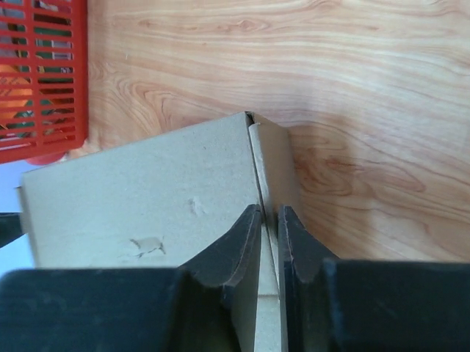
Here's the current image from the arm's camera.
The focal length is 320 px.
The TCP must translate sideways to align with the box at [145, 198], by 2.4in to the left.
In the pointing direction, the distance still to close between the jaws and the box at [145, 198] is 0.7in.
